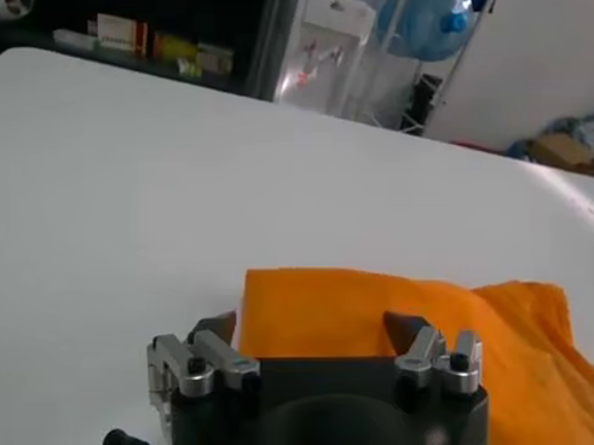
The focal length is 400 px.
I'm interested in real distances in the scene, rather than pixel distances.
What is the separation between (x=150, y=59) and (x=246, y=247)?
4.957 feet

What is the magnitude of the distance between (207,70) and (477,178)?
134.3cm

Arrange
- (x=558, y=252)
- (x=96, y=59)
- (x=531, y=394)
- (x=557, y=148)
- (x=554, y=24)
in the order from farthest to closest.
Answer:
(x=557, y=148)
(x=554, y=24)
(x=96, y=59)
(x=558, y=252)
(x=531, y=394)

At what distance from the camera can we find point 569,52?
2050mm

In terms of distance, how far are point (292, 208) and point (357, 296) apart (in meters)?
0.144

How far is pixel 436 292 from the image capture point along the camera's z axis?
27.8 cm

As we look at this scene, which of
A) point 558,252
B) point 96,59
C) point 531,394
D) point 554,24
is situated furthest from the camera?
point 554,24

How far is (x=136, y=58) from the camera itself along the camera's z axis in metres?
1.539

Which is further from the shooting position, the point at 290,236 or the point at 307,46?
the point at 307,46

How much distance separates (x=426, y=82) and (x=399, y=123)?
25.8 centimetres

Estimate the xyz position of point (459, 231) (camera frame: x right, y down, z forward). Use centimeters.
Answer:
(18.5, 1.0, 45.3)

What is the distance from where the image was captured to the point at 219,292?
280 millimetres

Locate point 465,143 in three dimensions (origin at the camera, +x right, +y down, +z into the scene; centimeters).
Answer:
(97.1, -45.7, 229.5)

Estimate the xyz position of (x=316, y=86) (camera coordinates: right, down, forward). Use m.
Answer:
(0.076, -0.539, 1.579)

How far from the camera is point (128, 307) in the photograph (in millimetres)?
247

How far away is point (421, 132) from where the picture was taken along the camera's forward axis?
1.822 m

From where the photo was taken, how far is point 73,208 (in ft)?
0.993

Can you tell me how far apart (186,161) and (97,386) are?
249 mm

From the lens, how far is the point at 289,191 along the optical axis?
0.415 meters

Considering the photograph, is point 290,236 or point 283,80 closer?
point 290,236

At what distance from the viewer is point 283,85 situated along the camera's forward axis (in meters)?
1.524

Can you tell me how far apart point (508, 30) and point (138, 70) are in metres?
1.722

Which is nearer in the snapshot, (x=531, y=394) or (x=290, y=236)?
(x=531, y=394)
